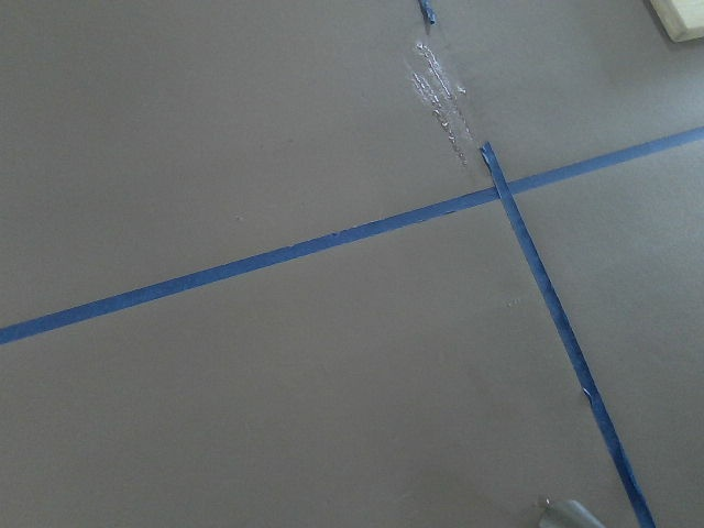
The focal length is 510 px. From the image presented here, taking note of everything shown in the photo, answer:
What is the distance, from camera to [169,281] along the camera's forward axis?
33.8cm

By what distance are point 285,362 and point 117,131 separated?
0.657 feet

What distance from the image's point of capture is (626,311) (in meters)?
0.38

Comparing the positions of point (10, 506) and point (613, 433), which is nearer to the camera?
point (10, 506)

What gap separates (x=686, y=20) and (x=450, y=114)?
0.24 metres

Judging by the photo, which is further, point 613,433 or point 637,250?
point 637,250

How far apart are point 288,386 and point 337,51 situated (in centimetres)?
25.8

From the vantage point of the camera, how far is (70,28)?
0.37m

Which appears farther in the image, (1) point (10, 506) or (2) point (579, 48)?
(2) point (579, 48)

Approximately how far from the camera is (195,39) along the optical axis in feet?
1.26

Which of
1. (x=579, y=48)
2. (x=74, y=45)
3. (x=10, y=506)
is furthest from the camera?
(x=579, y=48)

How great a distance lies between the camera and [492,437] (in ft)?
1.12

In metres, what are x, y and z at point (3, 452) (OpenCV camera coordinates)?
(-0.205, 0.109, 0.299)

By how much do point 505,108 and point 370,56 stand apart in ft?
0.38

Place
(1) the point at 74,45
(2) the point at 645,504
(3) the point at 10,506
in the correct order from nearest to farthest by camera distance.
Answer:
(3) the point at 10,506, (2) the point at 645,504, (1) the point at 74,45

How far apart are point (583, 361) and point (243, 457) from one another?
242mm

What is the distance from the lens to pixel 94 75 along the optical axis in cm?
36.7

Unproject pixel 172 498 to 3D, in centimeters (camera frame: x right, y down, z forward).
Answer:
(-10.8, 13.9, 30.5)

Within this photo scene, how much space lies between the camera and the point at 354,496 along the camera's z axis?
32.0 cm

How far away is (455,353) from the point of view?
352mm

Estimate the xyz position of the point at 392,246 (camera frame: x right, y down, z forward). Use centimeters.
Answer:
(2.8, -1.4, 36.5)

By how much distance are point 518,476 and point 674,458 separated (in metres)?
0.12

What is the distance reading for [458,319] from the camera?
0.36m
